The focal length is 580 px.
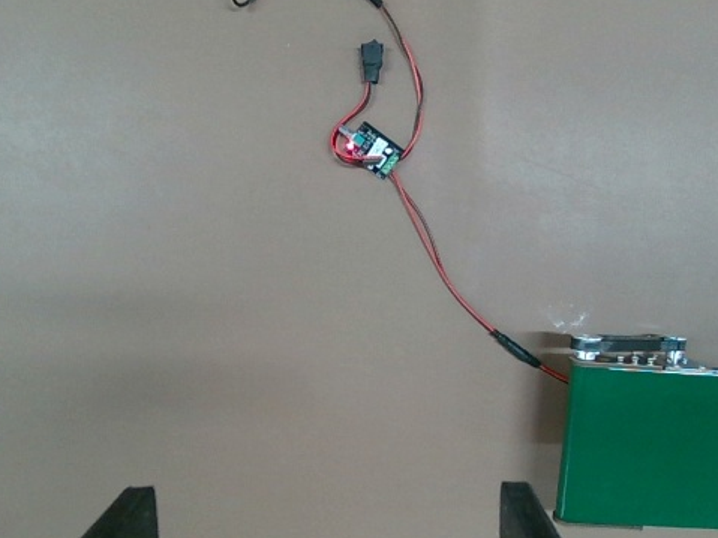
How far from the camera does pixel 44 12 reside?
56.3cm

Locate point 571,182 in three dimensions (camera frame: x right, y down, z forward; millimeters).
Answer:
(213, -87, 578)

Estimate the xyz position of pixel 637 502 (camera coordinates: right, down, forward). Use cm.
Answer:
(26.1, 21.9, 53.2)

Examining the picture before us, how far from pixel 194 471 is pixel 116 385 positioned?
11.9 centimetres

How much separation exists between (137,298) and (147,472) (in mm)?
182

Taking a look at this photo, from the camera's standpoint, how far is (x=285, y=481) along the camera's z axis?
0.60 metres

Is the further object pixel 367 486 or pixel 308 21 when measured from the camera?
pixel 367 486

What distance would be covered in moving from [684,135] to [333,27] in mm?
364

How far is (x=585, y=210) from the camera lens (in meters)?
0.58

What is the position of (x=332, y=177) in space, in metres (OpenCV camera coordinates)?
(-0.026, -0.090, 0.577)

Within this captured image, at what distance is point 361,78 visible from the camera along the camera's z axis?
0.57 meters

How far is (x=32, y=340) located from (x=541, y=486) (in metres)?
0.55

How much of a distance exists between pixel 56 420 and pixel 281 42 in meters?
0.44

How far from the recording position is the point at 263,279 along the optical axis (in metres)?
0.58

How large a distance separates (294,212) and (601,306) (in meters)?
0.33

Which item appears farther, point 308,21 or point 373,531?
point 373,531

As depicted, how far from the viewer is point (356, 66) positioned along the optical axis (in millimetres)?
568

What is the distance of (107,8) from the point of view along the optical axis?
0.56 meters

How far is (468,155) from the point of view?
0.58m

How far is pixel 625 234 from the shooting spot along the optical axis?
582 millimetres

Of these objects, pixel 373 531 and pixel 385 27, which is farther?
pixel 373 531
